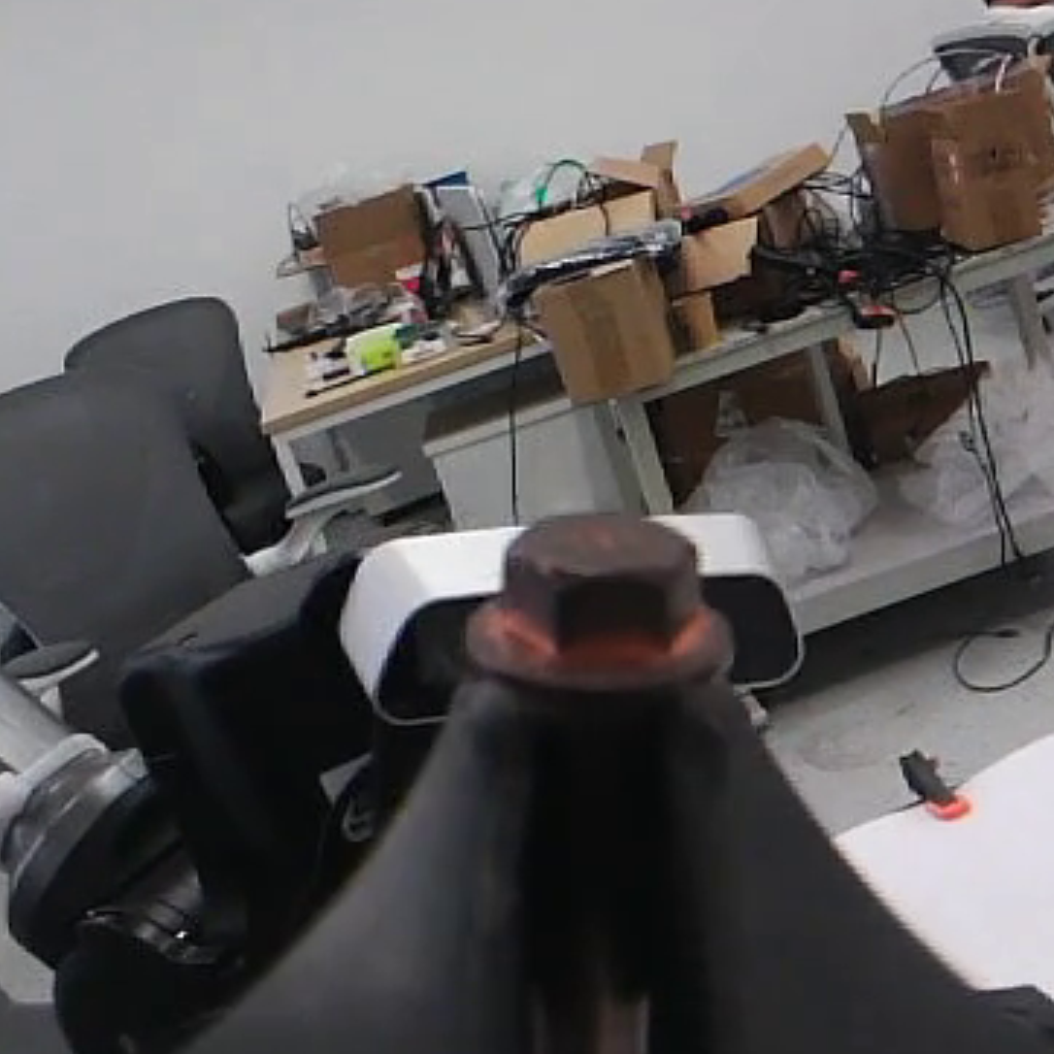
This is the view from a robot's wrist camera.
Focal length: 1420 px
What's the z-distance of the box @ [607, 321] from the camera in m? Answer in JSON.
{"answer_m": 2.15}

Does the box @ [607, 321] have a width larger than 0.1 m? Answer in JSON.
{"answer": true}

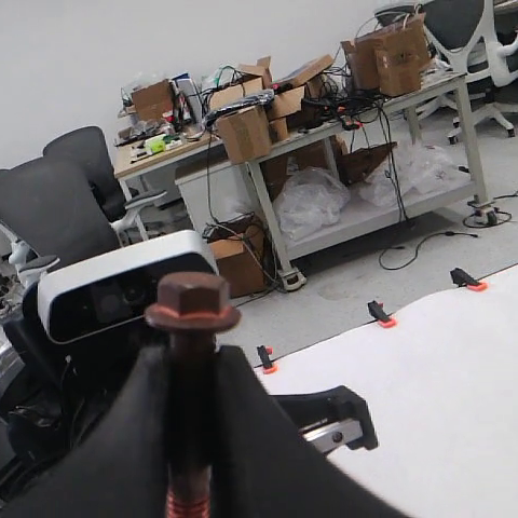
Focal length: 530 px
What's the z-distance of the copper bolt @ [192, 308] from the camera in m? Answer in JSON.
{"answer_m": 0.10}

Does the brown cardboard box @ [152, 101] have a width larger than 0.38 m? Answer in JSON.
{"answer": false}

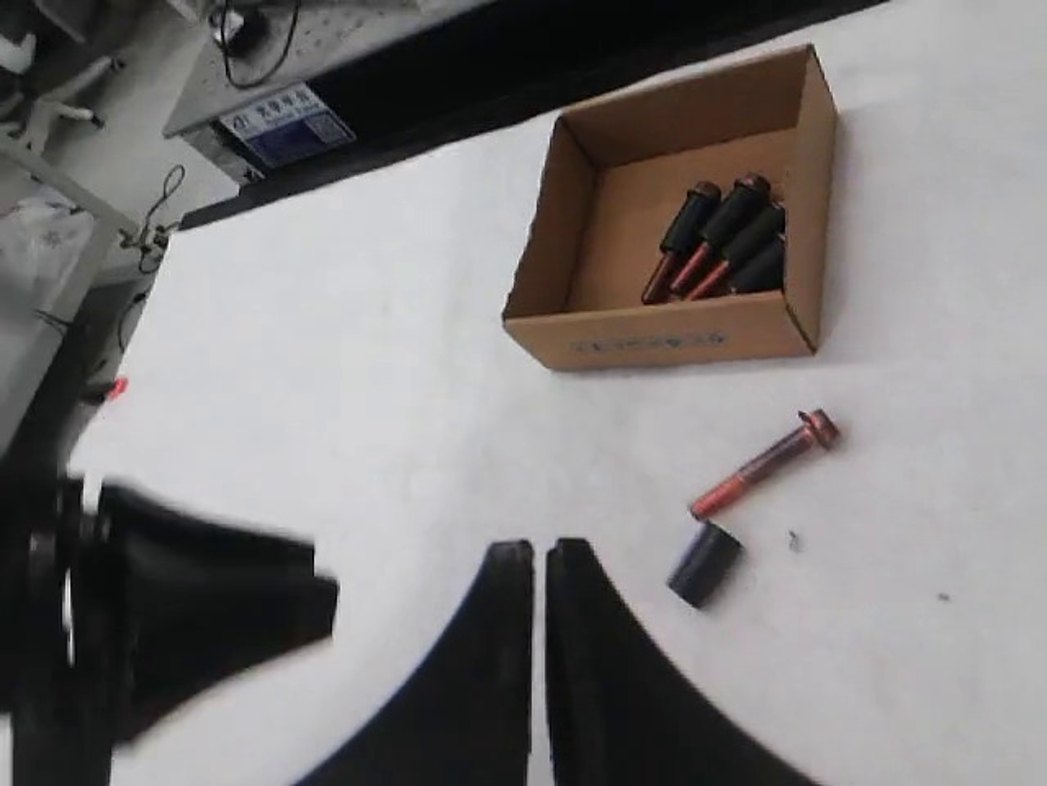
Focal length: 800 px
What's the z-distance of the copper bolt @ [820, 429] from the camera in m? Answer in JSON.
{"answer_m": 0.33}

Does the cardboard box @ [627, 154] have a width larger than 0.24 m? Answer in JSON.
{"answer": false}

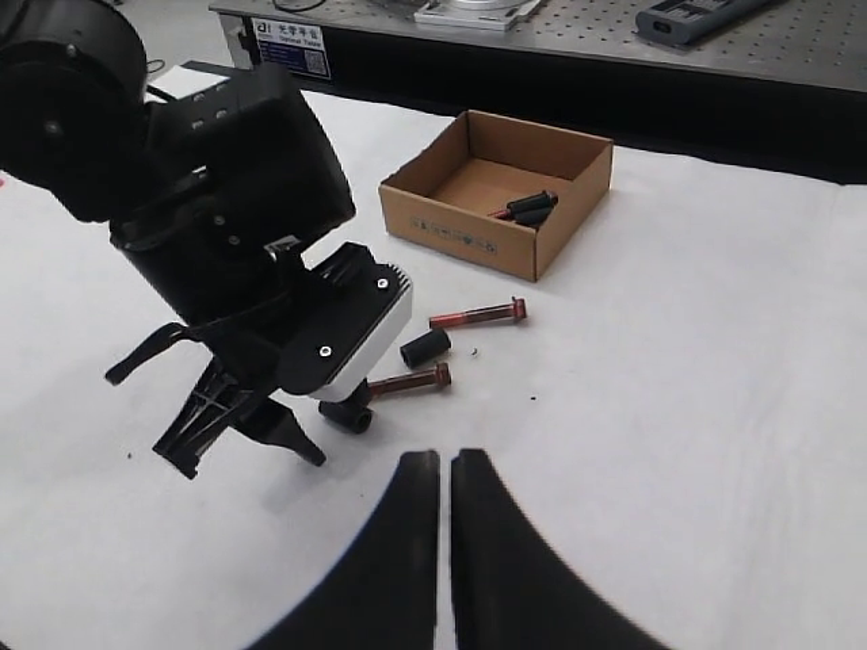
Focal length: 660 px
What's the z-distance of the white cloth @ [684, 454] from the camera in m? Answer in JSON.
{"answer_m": 0.41}

